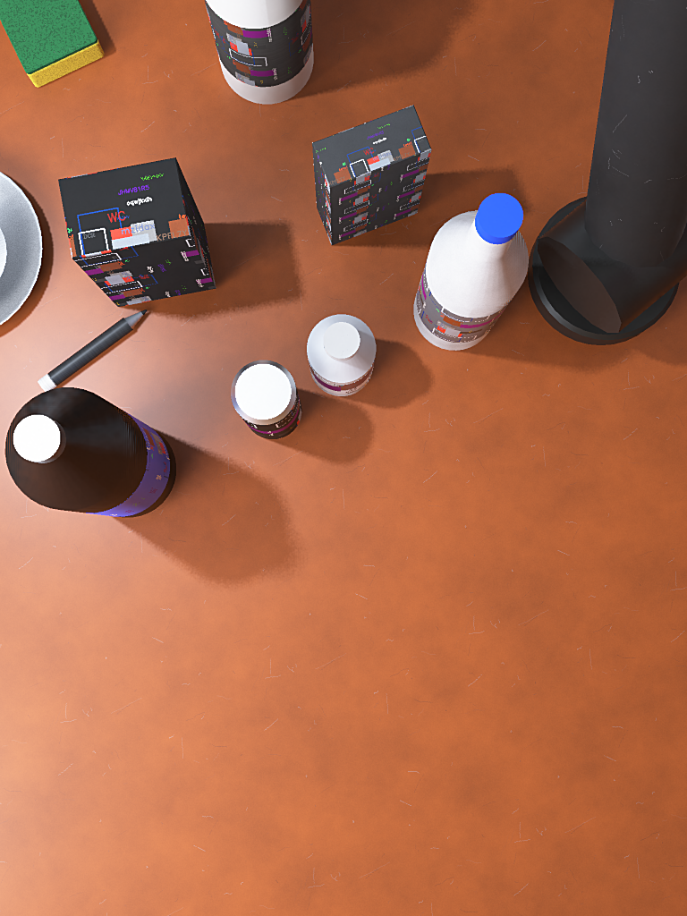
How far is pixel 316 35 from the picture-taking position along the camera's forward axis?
105.7 centimetres

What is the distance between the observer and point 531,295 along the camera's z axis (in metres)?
1.033

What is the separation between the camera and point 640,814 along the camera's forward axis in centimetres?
100.3

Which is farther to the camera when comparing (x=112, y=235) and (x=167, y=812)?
(x=167, y=812)

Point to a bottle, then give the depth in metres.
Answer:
(471, 274), 0.815 metres

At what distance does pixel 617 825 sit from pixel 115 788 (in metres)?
0.453

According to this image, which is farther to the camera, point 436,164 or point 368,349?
point 436,164

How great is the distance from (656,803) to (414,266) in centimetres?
53.7

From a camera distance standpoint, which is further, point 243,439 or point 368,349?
point 243,439

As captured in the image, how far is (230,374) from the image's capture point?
3.388 ft

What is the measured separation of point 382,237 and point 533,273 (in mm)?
145

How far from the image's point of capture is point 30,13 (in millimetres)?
1021

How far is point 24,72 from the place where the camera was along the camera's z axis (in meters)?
1.054

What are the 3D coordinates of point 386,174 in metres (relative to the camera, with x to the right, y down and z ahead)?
(0.035, -0.227, 0.894)

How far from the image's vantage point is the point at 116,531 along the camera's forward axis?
1.021 metres

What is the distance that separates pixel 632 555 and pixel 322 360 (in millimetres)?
342

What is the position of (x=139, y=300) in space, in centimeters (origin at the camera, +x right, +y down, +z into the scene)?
(-18.8, -14.5, 102.6)

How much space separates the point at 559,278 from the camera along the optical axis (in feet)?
3.142
